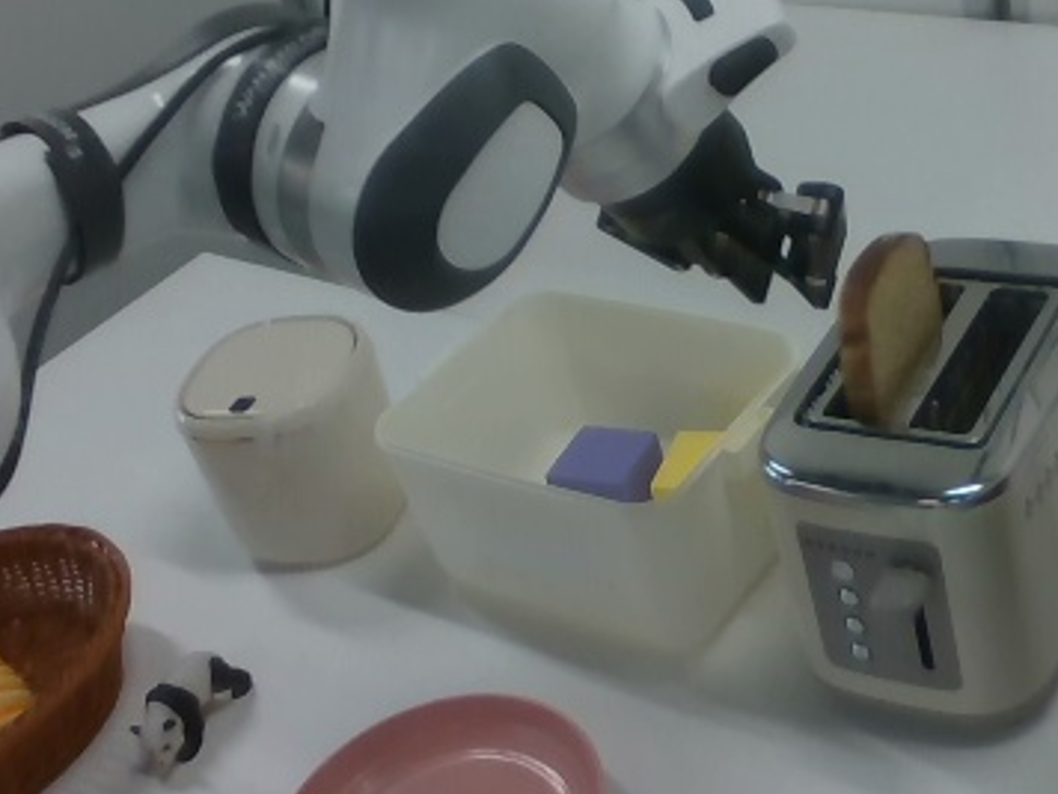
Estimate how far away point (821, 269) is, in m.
0.894
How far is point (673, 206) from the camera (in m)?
0.823
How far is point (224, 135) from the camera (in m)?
0.729
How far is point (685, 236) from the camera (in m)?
0.844
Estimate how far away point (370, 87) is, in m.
0.682
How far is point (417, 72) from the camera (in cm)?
68.1
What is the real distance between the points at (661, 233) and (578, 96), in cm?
11.9
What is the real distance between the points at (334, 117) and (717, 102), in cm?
18.1
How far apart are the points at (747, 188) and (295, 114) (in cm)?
23.2
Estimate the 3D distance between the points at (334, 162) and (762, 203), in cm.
24.4
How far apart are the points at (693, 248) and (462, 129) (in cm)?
24.1
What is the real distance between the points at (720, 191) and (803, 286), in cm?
11.3
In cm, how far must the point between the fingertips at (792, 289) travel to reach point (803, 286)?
3.9
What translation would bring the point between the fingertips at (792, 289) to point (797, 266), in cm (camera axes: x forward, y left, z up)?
-5.8, 0.1, 1.0
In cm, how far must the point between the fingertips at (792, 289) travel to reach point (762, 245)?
6.9
